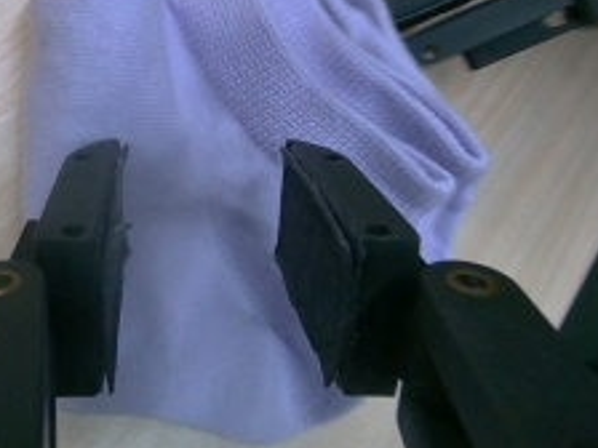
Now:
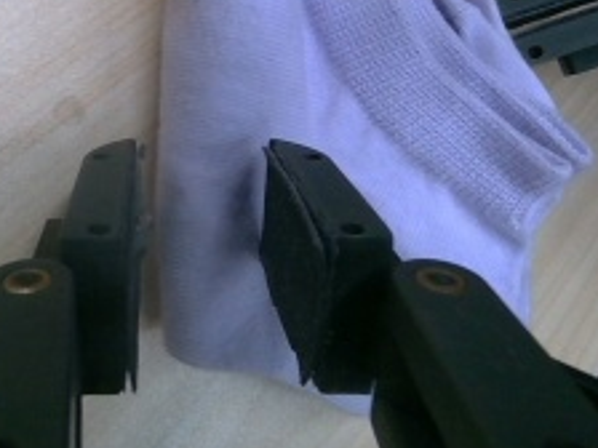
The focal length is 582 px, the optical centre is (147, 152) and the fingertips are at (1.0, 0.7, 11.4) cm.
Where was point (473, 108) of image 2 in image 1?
[355, 123]
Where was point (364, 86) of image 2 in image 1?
[243, 108]
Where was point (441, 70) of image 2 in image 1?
[322, 85]
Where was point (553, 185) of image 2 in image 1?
[437, 199]
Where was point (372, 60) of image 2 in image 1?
[248, 80]
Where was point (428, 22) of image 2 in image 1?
[318, 30]
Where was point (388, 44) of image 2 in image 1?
[263, 63]
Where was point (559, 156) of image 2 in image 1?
[444, 167]
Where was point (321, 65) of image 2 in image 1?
[200, 87]
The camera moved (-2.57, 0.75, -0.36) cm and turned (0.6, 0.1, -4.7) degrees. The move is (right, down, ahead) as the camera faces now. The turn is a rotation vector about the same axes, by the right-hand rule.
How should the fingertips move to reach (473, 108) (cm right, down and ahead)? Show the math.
Same point in image 1: (355, 123)
Lens distortion: small
Corrected for the turn = (355, 123) rotated by (-0.6, -0.1, 4.7) degrees = (355, 146)
Parallax in x = 355 − 473 = -118 px
Pixels from centre = 355 − 147 = 208 px
Depth = (focal length × move right − pixels from centre × move ahead) / parallax = (582 × (-2.57) − 208 × (-0.36)) / (-118) = (-1495.74 − (-74.88)) / (-118) = -1420.86 / (-118) = 12.0 cm
Right of the camera = (x − centre x) × depth / focal length = (473 − 147) × 12.0 / 582 = 6.7 cm
Down from the camera = (y − centre y) × depth / focal length = (108 − 152) × 12.0 / 582 = -0.9 cm
Offset = (right, down, depth) − fingertips = (6.7, -0.9, 12.0) − (1.0, 0.7, 11.4) = (5.7, -1.6, 0.6) cm
Is that point where the fingertips would close? no
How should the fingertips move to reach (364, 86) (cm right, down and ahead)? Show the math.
Same point in image 1: (243, 108)
Lens distortion: small
Corrected for the turn = (243, 108) rotated by (-0.6, -0.1, 4.7) degrees = (245, 122)
Parallax in x = 245 − 364 = -119 px
Pixels from centre = 245 − 147 = 98 px
Depth = (focal length × move right − pixels from centre × move ahead) / parallax = (582 × (-2.57) − 98 × (-0.36)) / (-119) = (-1495.74 − (-35.28)) / (-119) = -1460.46 / (-119) = 12.3 cm
Right of the camera = (x − centre x) × depth / focal length = (364 − 147) × 12.3 / 582 = 4.6 cm
Down from the camera = (y − centre y) × depth / focal length = (86 − 152) × 12.3 / 582 = -1.4 cm
Offset = (right, down, depth) − fingertips = (4.6, -1.4, 12.3) − (1.0, 0.7, 11.4) = (3.6, -2.1, 0.9) cm
Is that point where the fingertips would close? no
